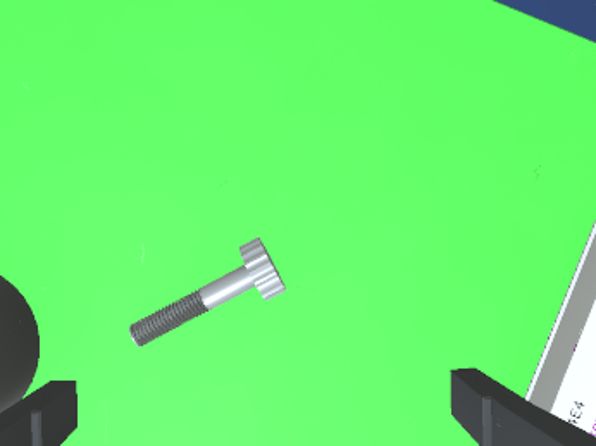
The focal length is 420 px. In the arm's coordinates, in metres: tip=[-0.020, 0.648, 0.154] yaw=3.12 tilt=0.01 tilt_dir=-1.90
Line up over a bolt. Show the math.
Bolt: at (214, 293)
Spot straight below the gripper: (267, 321)
Gap right in the image: about -0.024 m
Gap up in the image: about 0.018 m
Image right, in the arm's axes = (cos(yaw), sin(yaw)) = (cos(3.12), sin(3.12)) = (-1.000, 0.022)
Image up, in the arm's axes = (-sin(yaw), cos(yaw)) = (-0.022, -1.000)
Move = gap right * image right + gap up * image up = -0.024 * (-1.000, 0.022) + 0.018 * (-0.022, -1.000) = (0.024, -0.019) m
Goal = tip + move = (-0.020, 0.648) + (0.024, -0.019) = (0.004, 0.629) m
Length of the move = sqrt(0.024^2 + (-0.019)^2) = 0.031 m
Lined up before the move (within 0.02 m)? 0.031 >= 0.02, so no
